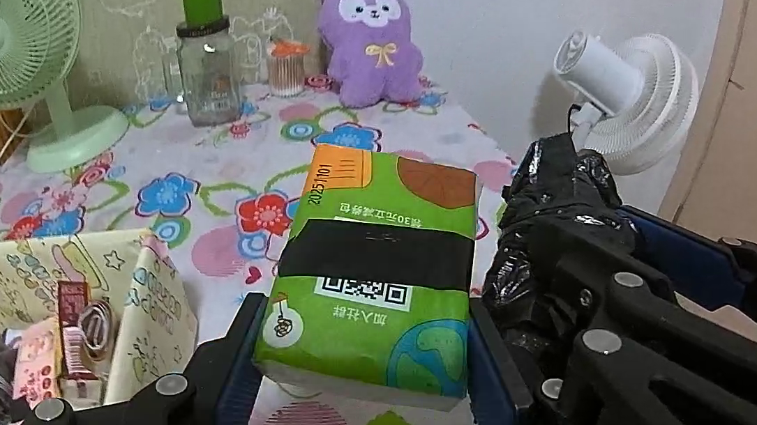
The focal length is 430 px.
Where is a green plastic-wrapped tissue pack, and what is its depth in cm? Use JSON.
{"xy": [370, 278], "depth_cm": 10.7}
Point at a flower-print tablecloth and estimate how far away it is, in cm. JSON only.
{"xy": [231, 193], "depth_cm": 43.7}
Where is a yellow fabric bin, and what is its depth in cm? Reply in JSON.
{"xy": [133, 320], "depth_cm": 18.9}
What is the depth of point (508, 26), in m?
0.74
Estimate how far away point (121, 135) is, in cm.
55.4
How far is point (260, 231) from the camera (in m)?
0.39
